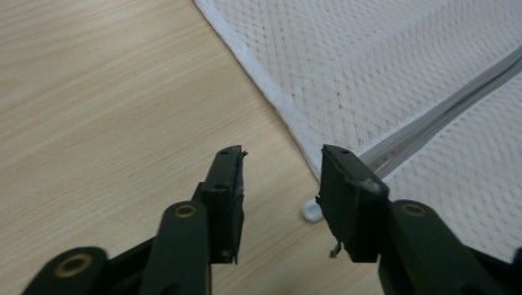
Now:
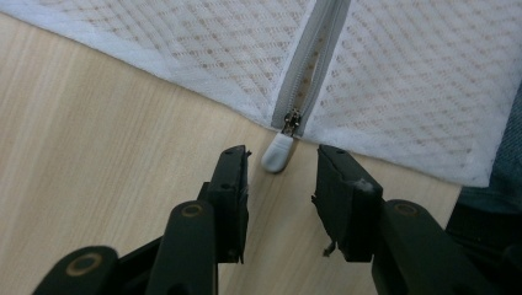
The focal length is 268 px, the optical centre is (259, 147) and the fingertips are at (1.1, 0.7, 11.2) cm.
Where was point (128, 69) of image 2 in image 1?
[249, 84]
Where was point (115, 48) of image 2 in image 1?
[251, 68]
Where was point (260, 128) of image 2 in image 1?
[316, 181]
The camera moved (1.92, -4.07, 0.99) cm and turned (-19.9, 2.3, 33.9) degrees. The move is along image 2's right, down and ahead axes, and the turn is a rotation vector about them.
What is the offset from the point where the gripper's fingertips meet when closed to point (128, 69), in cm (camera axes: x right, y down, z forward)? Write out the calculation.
In image 1: (249, 84)
Lens distortion: small
Corrected for the turn = (249, 84) rotated by (19.9, -2.3, -33.9) degrees = (168, 1)
Parallax in y = 1 - 69 = -68 px
Pixels from centre = 1 - 147 = -146 px
Depth = (focal length * move down - pixels from centre * move ahead) / parallax = (268 * (-4.07) - (-146) * 0.99) / (-68) = (-1090.76 - (-144.54)) / (-68) = -946.22 / (-68) = 13.9 cm
Right of the camera = (x - centre x) * depth / focal length = (128 - 259) * 13.9 / 268 = -6.8 cm
Down from the camera = (y - centre y) * depth / focal length = (69 - 147) * 13.9 / 268 = -4.0 cm
From the fingertips = (right, down, depth) - fingertips = (-6.8, -4.0, 13.9) - (1.1, 0.7, 11.2) = (-7.9, -4.7, 2.7) cm
Between the fingers? no
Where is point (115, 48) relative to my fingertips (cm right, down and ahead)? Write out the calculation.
In image 1: (251, 68)
Lens distortion: small
Corrected for the turn = (251, 68) rotated by (19.9, -2.3, -33.9) degrees = (158, -18)
Parallax in y = -18 - 48 = -66 px
Pixels from centre = -18 - 147 = -165 px
Depth = (focal length * move down - pixels from centre * move ahead) / parallax = (268 * (-4.07) - (-165) * 0.99) / (-66) = (-1090.76 - (-163.35)) / (-66) = -927.41 / (-66) = 14.1 cm
Right of the camera ≈ -7.8 cm
Down from the camera ≈ -5.2 cm
From the fingertips = (right, down, depth) - fingertips = (-7.8, -5.2, 14.1) - (1.1, 0.7, 11.2) = (-8.9, -5.9, 2.9) cm
Between the fingers? no
